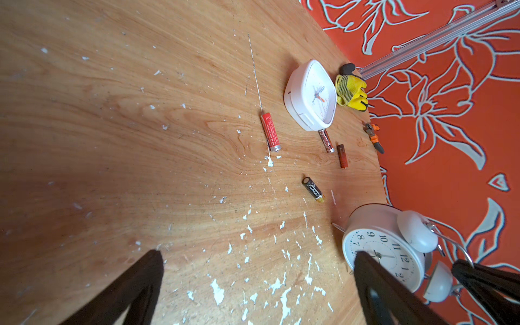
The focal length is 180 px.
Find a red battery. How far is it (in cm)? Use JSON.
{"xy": [275, 147], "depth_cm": 23.8}
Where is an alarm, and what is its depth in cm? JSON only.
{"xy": [309, 95], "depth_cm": 28.4}
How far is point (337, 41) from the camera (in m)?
0.59
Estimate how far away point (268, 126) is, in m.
0.24
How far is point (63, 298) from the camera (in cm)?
10.0
